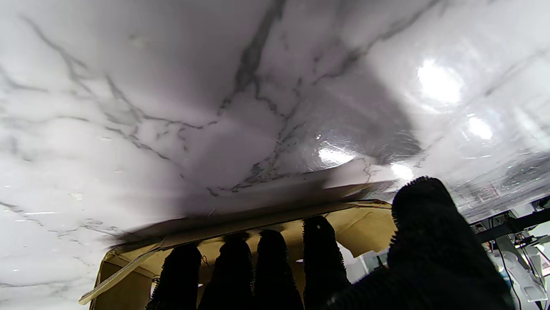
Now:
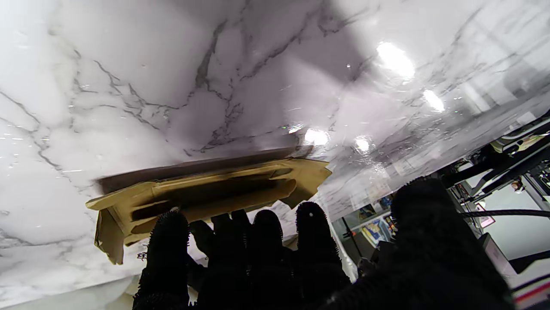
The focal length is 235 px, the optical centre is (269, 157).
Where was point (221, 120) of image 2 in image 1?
[268, 148]
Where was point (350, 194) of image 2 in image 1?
hidden
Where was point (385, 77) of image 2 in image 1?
[531, 92]
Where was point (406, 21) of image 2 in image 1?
out of view
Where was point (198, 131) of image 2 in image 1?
[231, 164]
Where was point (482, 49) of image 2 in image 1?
out of view
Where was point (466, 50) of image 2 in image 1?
out of view
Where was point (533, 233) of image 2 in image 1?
out of view
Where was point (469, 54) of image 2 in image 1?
out of view
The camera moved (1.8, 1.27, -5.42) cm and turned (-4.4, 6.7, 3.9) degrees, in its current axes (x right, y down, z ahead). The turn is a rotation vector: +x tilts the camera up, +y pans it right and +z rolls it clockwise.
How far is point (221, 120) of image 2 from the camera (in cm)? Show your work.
In image 1: (268, 148)
Lens distortion: small
Corrected for the turn = (268, 148) rotated by (4.4, -6.7, -3.9) degrees = (239, 131)
Parallax in x = 239 - 221 = 18 px
Pixels from centre = 239 - 269 = -30 px
Depth = (focal length · move right - pixels from centre · move ahead) / parallax = (235 · 1.8 - (-30) · (-5.42)) / 18 = (423 - 162.6) / 18 = 260.4 / 18 = 14.5 cm
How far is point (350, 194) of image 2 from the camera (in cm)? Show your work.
In image 1: hidden, so can't triangulate
Depth by eye ≈ 53.1 cm
